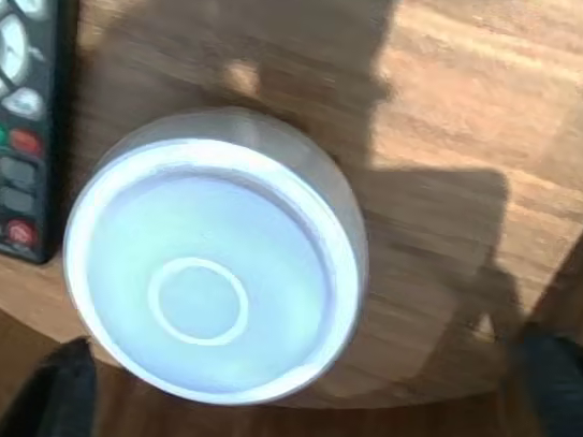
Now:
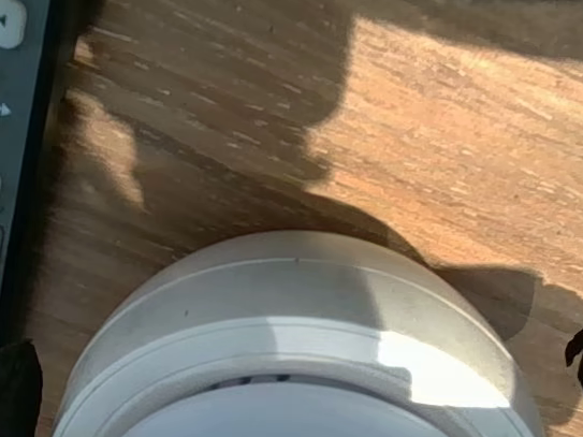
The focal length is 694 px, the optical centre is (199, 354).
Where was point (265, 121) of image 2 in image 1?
[201, 47]
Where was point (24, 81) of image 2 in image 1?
[46, 33]
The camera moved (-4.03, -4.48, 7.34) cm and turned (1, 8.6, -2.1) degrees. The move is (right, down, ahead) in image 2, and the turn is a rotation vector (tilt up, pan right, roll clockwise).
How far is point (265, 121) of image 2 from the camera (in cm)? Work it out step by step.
In image 1: (201, 47)
Lens distortion: small
With the camera's turn undone = (201, 47) rotated by (-1, -8.6, 2.1) degrees = (108, 57)
Disparity in x = 108 - 265 = -157 px
Pixels from centre = 108 - 199 = -91 px
Depth = (focal length * move right - pixels from centre * move ahead) / disparity = (694 * (-4.03) - (-91) * 7.34) / (-157) = (-2796.82 - (-667.94)) / (-157) = -2128.88 / (-157) = 13.6 cm
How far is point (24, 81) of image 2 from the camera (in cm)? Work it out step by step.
In image 1: (46, 33)
Lens distortion: small
With the camera's turn undone = (46, 33) rotated by (-1, -8.6, 2.1) degrees = (-54, 26)
Disparity in x = -54 - 24 = -78 px
Pixels from centre = -54 - 199 = -253 px
Depth = (focal length * move right - pixels from centre * move ahead) / disparity = (694 * (-4.03) - (-253) * 7.34) / (-78) = (-2796.82 - (-1857.02)) / (-78) = -939.8 / (-78) = 12.0 cm
